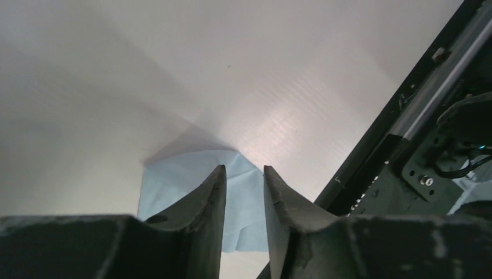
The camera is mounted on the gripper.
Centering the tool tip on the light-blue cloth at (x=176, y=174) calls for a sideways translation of 53 mm to the left.
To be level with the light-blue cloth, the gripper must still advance 22 mm.
